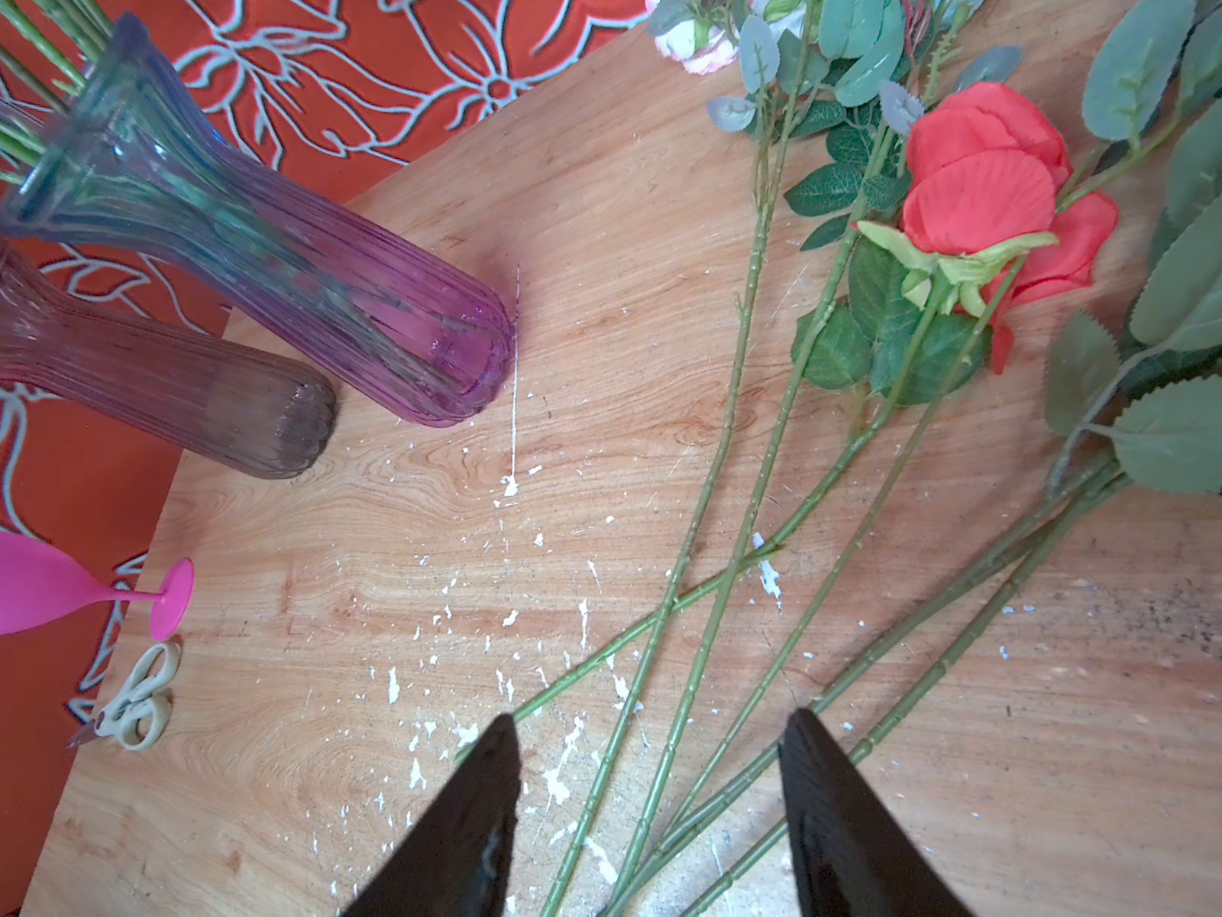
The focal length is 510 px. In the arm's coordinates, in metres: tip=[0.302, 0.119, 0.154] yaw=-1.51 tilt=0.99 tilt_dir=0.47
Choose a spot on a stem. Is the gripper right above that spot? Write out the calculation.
Stem: pixel (1091, 498)
Spot straight below the gripper: (828, 703)
Error right in the image ≈ 0.099 m
Error up in the image ≈ 0.061 m
Image right, in the arm's axes = (cos(yaw), sin(yaw)) = (cos(-1.51), sin(-1.51)) = (0.061, -0.998)
Image up, in the arm's axes = (-sin(yaw), cos(yaw)) = (0.998, 0.061)
Move = error right × image right + error up × image up = 0.099 × (0.061, -0.998) + 0.061 × (0.998, 0.061) = (0.067, -0.095) m
Target = tip + move = (0.302, 0.119) + (0.067, -0.095) = (0.369, 0.024) m
Distance to move = √(0.067² + (-0.095)²) = 0.116 m
Lined up (within 0.02 m)? 0.116 ≥ 0.02, so no
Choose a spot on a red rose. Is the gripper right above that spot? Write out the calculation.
Red rose: pixel (984, 150)
Spot straight below the gripper: (828, 703)
Error right in the image ≈ 0.094 m
Error up in the image ≈ 0.182 m
Image right, in the arm's axes = (cos(yaw), sin(yaw)) = (cos(-1.51), sin(-1.51)) = (0.061, -0.998)
Image up, in the arm's axes = (-sin(yaw), cos(yaw)) = (0.998, 0.061)
Move = error right × image right + error up × image up = 0.094 × (0.061, -0.998) + 0.182 × (0.998, 0.061) = (0.187, -0.083) m
Target = tip + move = (0.302, 0.119) + (0.187, -0.083) = (0.489, 0.036) m
Distance to move = √(0.187² + (-0.083)²) = 0.205 m
Lined up (within 0.02 m)? 0.205 ≥ 0.02, so no
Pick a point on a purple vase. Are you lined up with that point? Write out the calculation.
Purple vase: pixel (139, 179)
Spot straight below the gripper: (828, 703)
Error right in the image ≈ -0.201 m
Error up in the image ≈ 0.184 m
Image right, in the arm's axes = (cos(yaw), sin(yaw)) = (cos(-1.51), sin(-1.51)) = (0.061, -0.998)
Image up, in the arm's axes = (-sin(yaw), cos(yaw)) = (0.998, 0.061)
Move = error right × image right + error up × image up = -0.201 × (0.061, -0.998) + 0.184 × (0.998, 0.061) = (0.171, 0.212) m
Target = tip + move = (0.302, 0.119) + (0.171, 0.212) = (0.473, 0.331) m
Distance to move = √(0.171² + 0.212²) = 0.272 m
Lined up (within 0.02 m)? 0.272 ≥ 0.02, so no
